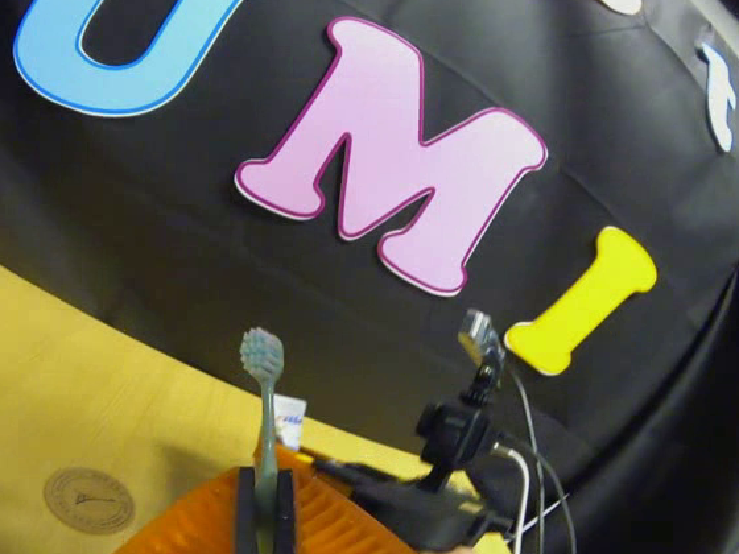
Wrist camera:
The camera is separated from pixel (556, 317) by 0.67 m.
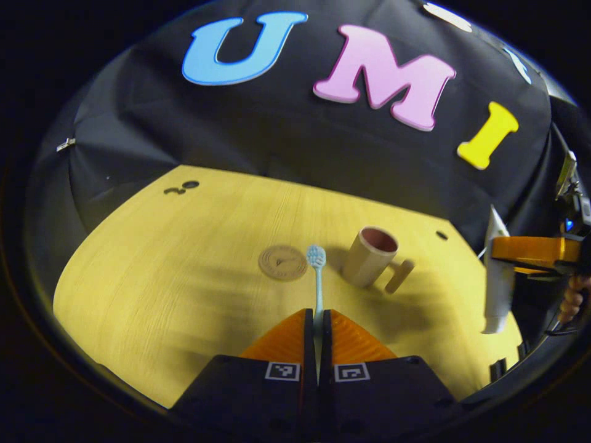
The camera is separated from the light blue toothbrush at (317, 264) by 0.16 m.
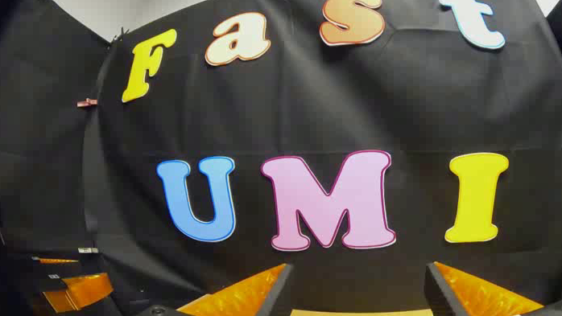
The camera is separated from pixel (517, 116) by 0.50 m.
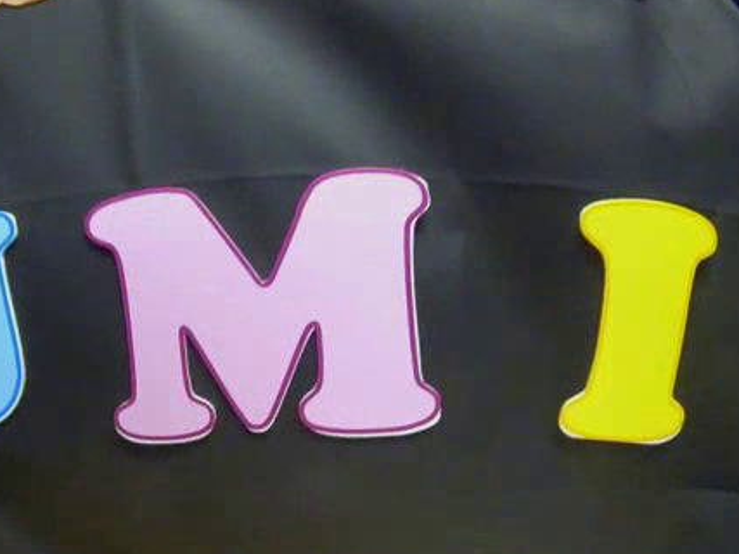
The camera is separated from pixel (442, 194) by 0.59 m.
